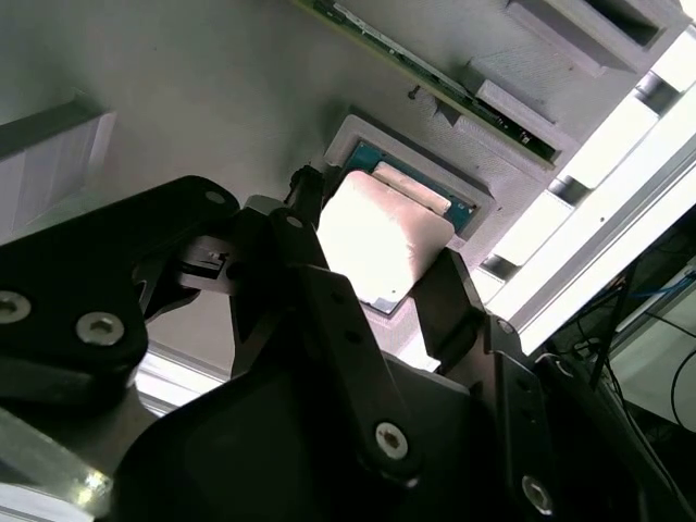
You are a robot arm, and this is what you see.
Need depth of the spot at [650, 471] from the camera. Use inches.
It's roughly 3.4 inches from the lens.
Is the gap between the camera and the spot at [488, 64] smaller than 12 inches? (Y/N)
Y
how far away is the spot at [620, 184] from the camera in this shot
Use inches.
It's 6.2 inches away.
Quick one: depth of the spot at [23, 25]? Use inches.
That's 5.2 inches.
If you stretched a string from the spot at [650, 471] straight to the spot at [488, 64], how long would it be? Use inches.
Around 4.5 inches.
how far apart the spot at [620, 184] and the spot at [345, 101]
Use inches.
Roughly 4.2 inches in a straight line.
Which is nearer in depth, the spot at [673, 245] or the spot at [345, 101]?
The spot at [345, 101] is nearer the lens.
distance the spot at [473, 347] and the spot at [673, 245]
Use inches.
Close to 48.0 inches.
